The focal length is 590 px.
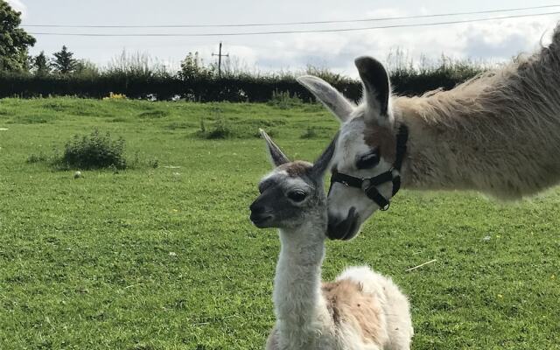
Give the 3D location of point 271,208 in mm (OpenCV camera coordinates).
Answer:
(-45, 181, 3146)

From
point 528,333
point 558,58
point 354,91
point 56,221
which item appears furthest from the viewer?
point 354,91

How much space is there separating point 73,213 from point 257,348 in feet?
14.1

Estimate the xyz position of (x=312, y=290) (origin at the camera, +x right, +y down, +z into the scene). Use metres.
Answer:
(0.18, 0.65, 3.31)

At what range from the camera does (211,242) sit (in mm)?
6504

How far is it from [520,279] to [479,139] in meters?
3.05

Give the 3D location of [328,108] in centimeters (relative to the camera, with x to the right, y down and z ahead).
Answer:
(30, -41, 358)

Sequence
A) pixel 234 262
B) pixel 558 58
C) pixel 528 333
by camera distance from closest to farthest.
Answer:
pixel 558 58 < pixel 528 333 < pixel 234 262

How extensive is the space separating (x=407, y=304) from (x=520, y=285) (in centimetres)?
171

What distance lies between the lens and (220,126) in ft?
54.2

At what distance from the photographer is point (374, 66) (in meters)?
2.96

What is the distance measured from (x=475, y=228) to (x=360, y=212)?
4.45 metres

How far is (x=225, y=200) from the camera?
8.54 meters

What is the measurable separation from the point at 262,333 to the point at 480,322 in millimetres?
1751

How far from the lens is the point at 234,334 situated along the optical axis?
14.7 feet

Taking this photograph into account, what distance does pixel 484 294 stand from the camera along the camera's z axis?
17.1 ft

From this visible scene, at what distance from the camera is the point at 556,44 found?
3.12 metres

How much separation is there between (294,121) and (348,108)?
52.8 feet

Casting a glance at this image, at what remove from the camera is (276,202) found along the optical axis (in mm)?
3188

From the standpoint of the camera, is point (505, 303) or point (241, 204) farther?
point (241, 204)

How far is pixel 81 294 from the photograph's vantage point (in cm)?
512

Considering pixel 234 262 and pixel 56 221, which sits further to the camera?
pixel 56 221

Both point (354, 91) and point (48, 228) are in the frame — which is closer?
point (48, 228)
